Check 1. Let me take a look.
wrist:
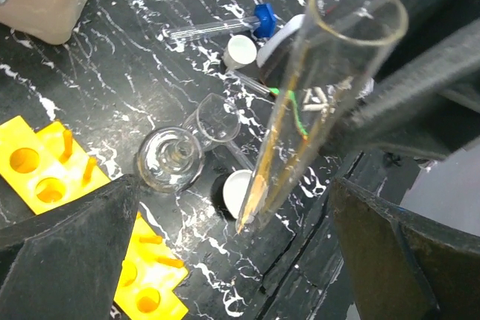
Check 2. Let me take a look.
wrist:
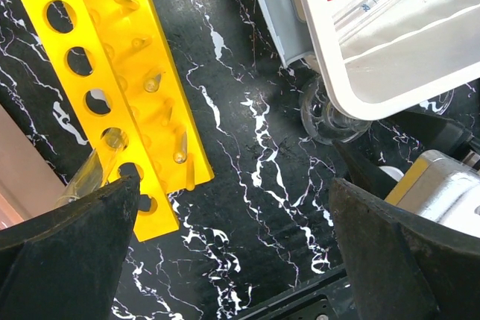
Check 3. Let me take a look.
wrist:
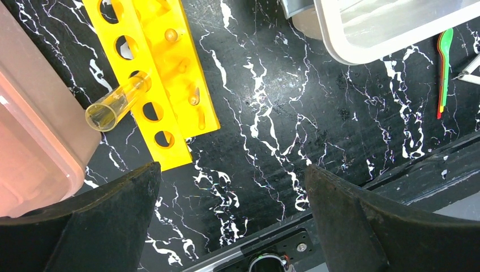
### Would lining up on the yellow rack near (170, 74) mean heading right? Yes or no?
No.

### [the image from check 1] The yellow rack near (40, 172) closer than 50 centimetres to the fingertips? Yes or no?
Yes.

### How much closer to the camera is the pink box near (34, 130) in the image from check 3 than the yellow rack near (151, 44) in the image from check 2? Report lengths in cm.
9.6

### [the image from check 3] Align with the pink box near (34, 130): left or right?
left

